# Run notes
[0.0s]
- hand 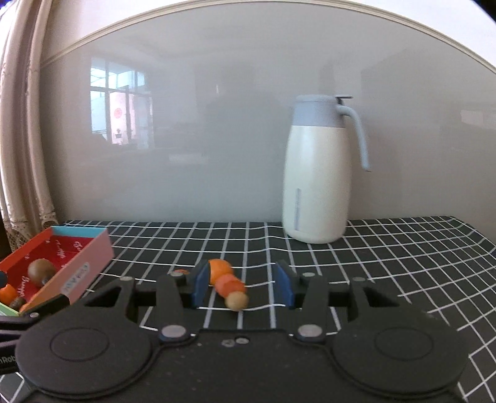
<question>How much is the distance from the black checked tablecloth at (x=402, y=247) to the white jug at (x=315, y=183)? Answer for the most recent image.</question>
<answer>0.218 meters</answer>
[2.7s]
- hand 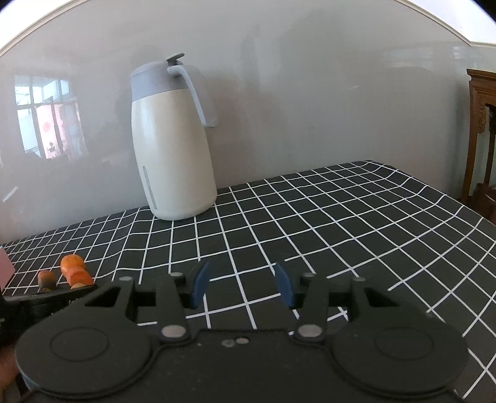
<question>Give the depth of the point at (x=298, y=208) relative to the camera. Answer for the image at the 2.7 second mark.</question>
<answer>0.354 meters</answer>
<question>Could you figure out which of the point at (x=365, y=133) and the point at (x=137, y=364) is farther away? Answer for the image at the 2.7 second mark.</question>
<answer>The point at (x=365, y=133)</answer>
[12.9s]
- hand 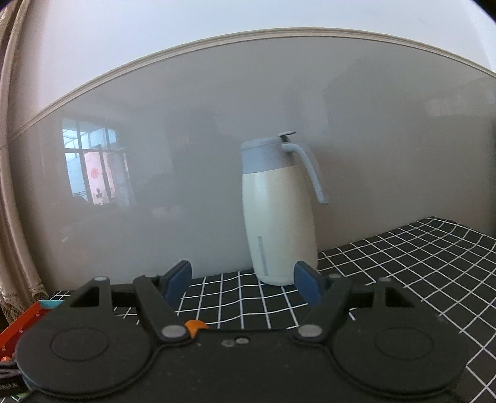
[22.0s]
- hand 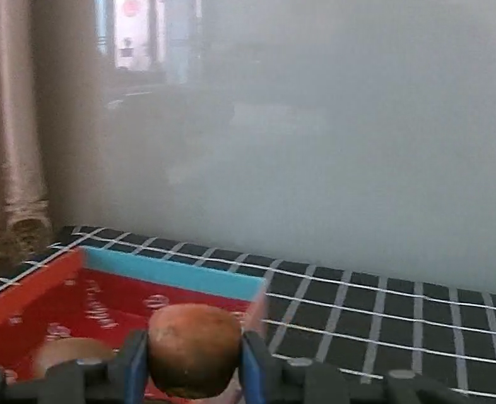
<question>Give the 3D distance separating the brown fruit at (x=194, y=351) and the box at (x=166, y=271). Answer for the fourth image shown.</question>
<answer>0.249 meters</answer>
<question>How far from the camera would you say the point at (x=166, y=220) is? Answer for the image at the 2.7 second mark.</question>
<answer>0.374 meters</answer>
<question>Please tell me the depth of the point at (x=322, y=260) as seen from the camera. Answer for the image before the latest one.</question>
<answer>0.458 meters</answer>
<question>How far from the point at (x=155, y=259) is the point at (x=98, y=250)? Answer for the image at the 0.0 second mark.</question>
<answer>0.102 meters</answer>
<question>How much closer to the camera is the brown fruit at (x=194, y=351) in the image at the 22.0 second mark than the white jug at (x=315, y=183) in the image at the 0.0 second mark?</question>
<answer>0.246 meters</answer>
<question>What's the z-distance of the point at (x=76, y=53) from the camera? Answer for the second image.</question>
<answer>0.304 meters</answer>
